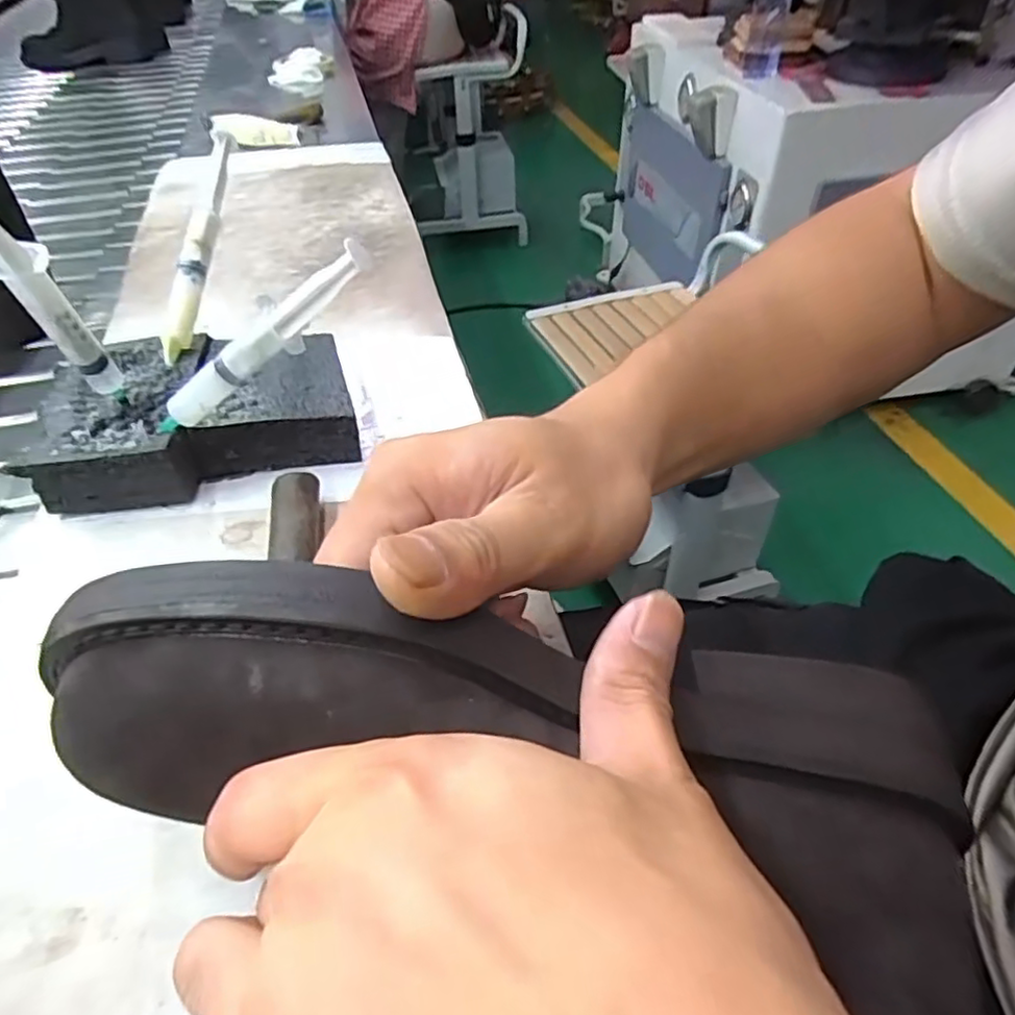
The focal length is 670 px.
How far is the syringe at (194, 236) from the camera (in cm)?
40.1
